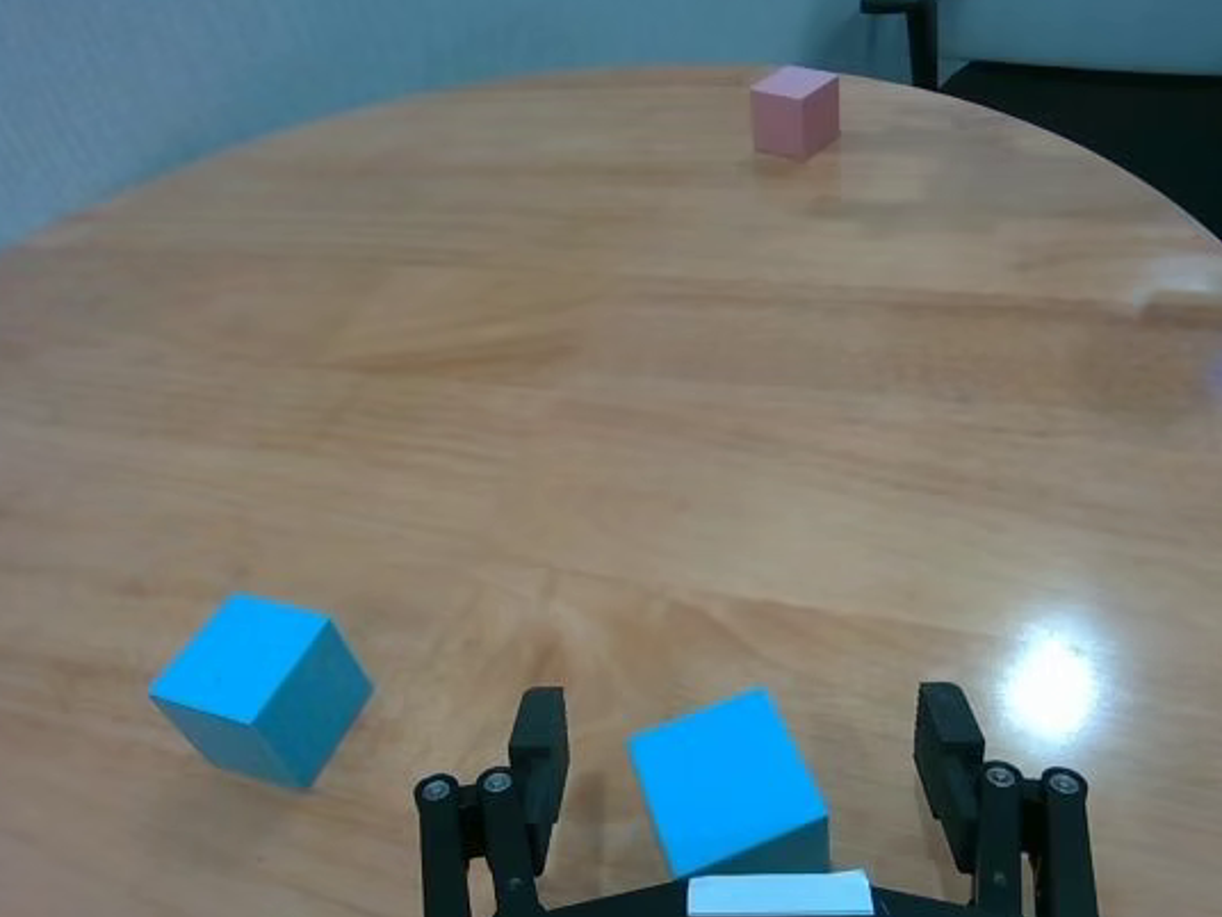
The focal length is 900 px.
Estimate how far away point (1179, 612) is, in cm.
21.7
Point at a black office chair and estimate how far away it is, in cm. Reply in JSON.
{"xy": [1150, 117], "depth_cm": 111.2}
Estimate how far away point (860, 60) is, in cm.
131.0
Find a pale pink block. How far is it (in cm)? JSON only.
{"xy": [794, 112], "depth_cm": 40.6}
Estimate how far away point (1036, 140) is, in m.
0.41
